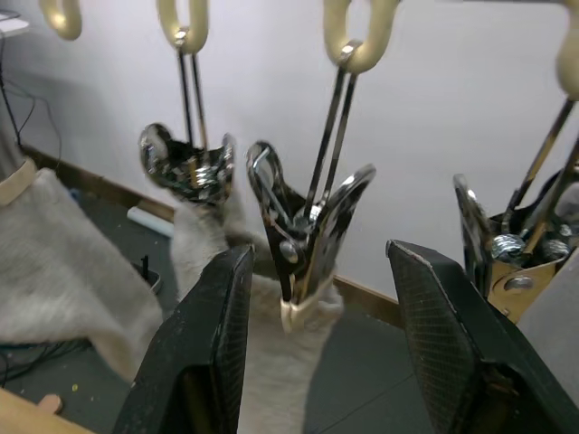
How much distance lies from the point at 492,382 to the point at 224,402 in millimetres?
47

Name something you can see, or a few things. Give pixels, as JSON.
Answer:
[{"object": "metal clip", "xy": [303, 226]}]

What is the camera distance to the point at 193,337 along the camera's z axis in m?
0.064

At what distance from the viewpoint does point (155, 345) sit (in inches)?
2.57

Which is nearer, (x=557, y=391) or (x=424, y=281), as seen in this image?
(x=557, y=391)

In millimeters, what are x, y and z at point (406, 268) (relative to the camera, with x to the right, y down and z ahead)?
(30, 13, 92)

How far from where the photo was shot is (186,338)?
6.4 cm

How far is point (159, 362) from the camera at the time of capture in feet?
0.199

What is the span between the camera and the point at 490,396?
0.198 ft

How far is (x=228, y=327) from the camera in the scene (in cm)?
6.8

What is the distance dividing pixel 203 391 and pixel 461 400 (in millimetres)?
47

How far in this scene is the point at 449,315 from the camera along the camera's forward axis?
6.8cm

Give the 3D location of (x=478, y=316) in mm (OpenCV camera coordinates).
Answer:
(35, 19, 67)

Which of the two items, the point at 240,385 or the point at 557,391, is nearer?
the point at 557,391

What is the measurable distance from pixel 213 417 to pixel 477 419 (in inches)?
1.89

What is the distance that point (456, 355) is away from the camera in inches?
2.55
